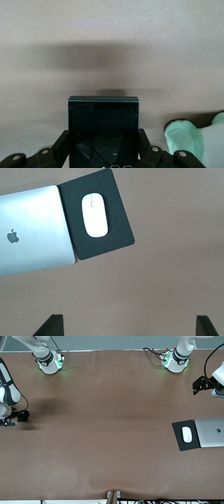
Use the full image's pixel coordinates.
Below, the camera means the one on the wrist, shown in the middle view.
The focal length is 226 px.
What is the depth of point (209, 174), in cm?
57.6
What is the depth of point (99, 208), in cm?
57.3
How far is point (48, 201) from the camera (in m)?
0.575
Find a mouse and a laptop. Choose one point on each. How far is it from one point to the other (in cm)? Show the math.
Mouse: at (95, 214), depth ≈ 57.5 cm
Laptop: at (14, 233), depth ≈ 59.2 cm
Gap in the image plane ≈ 22.5 cm
Depth gap = 59.2 - 57.5 = 1.7 cm
Total distance = √(gap in the image plane² + depth gap²) = √(22.5² + 1.7²) = 22.6 cm
